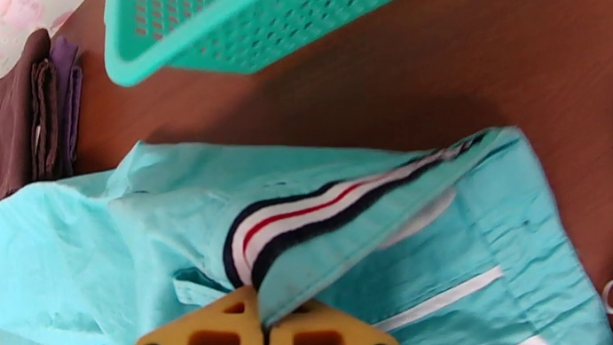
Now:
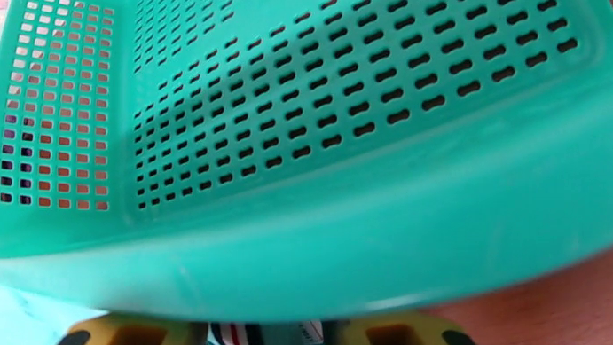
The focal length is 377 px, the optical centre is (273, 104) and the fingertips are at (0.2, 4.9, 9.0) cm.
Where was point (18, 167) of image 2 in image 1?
[150, 11]
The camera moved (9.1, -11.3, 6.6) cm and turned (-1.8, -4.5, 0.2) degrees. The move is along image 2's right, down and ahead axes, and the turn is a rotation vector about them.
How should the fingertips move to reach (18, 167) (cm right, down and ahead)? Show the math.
Same point in image 1: (150, 11)
Lens distortion: too large to triangulate
Depth ≈ 18.8 cm
Right of the camera ≈ -15.9 cm
Down from the camera ≈ 3.9 cm
From the fingertips = (right, down, depth) - fingertips = (-15.9, 3.9, 18.8) - (0.2, 4.9, 9.0) = (-16.1, -1.0, 9.8) cm
Would the fingertips close on that exact spot? no
